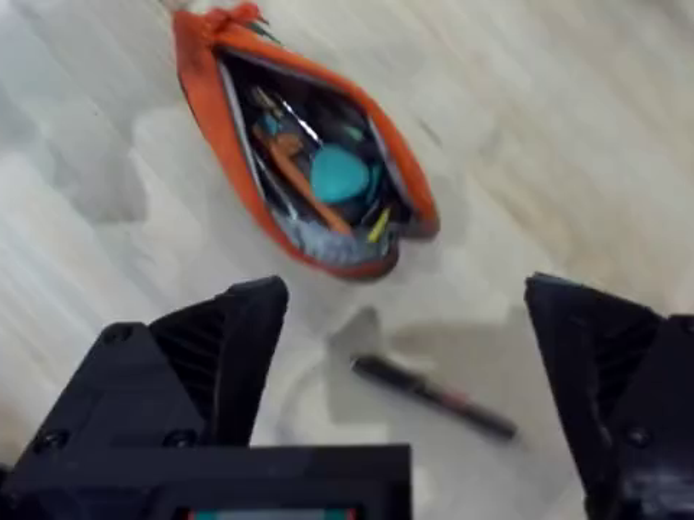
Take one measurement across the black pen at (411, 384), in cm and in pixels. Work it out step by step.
Real size ≈ 13.1 cm
Edges: (353, 358), (516, 433)
Apparent size = √((516 − 353)² + (433 − 358)²) = 179 px
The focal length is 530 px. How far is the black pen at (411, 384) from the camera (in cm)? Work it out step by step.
Depth = focal length × real size / apparent size = 530 × 13.1 / 179 = 38.8 cm
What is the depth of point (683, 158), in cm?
41.5
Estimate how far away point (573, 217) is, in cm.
41.0
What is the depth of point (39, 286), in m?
0.406
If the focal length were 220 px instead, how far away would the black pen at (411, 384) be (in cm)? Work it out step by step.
Depth = focal length × real size / apparent size = 220 × 13.1 / 179 = 16.1 cm
